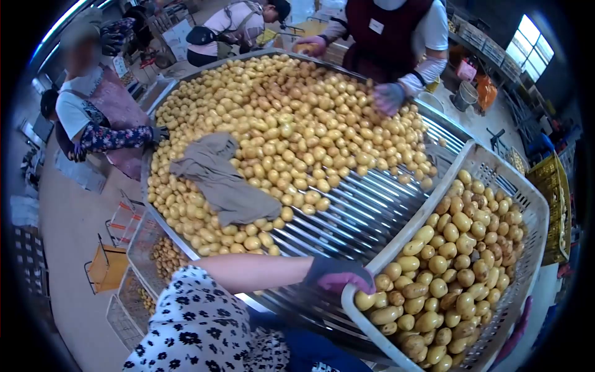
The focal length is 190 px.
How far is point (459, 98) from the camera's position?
187.4 cm

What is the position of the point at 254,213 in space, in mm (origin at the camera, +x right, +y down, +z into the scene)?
(-117, 88, 501)

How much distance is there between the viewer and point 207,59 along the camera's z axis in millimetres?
1011

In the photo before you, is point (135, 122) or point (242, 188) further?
point (135, 122)

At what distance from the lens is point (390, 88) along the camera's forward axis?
55.2 centimetres

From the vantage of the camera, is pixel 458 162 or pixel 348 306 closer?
pixel 348 306

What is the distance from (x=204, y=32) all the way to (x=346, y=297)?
1.538 metres

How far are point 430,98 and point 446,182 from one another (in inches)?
67.06

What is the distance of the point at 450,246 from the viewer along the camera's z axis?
286 millimetres

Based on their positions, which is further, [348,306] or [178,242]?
[178,242]

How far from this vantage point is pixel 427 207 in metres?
0.294

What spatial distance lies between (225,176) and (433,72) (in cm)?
83.3

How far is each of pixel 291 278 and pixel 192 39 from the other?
151.5 centimetres

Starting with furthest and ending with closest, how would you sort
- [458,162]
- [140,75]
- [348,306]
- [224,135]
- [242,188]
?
[140,75] > [224,135] > [242,188] > [458,162] > [348,306]

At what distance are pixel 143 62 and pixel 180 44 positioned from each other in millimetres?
805

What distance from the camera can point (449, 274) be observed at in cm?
25.6

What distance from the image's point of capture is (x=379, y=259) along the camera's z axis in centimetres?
27.3

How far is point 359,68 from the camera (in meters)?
0.709

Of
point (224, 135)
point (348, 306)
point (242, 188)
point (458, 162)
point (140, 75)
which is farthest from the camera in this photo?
point (140, 75)

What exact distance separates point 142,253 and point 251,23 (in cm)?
165.7

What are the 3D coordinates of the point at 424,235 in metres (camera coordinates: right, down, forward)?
(0.264, 0.113, 0.321)

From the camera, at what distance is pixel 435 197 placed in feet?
0.995

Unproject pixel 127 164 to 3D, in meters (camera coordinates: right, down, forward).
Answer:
(-0.770, -0.076, 0.605)
